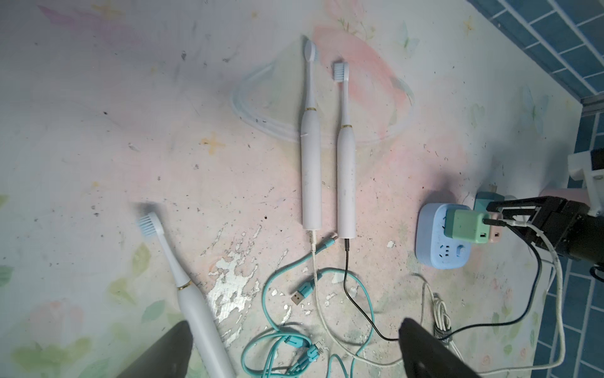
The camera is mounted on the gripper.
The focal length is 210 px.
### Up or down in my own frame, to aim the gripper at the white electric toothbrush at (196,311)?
down

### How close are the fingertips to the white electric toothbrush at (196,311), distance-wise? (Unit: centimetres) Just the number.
16.9

